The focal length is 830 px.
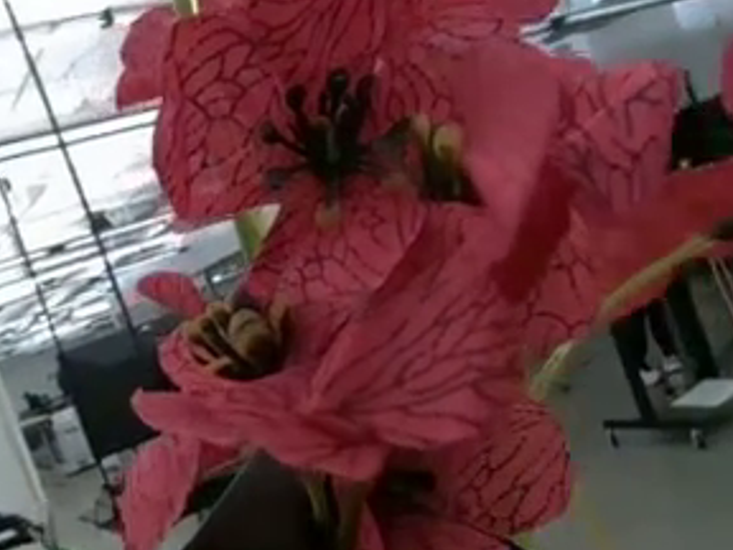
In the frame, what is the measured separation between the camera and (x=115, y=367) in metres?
2.456

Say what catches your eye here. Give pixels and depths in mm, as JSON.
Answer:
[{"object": "red blossoms", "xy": [365, 232], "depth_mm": 87}]

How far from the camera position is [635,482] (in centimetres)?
390.2

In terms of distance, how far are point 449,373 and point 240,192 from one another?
29 mm

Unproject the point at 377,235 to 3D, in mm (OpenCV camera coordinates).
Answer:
(1, -4, 86)

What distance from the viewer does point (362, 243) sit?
0.086 m

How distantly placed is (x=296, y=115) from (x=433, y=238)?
2.0cm

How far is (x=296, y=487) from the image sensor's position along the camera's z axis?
0.086 metres

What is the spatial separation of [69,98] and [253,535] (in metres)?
4.466

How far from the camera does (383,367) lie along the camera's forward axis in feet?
0.273

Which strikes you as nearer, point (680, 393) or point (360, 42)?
point (360, 42)

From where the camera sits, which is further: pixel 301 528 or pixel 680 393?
pixel 680 393

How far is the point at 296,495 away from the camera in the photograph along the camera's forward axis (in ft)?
0.276

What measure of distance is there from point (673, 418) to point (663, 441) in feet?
0.410

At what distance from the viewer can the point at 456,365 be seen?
8.4 centimetres

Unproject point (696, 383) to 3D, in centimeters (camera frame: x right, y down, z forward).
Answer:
(166.8, 56.7, 454.2)

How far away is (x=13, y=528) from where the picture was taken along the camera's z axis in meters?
2.580
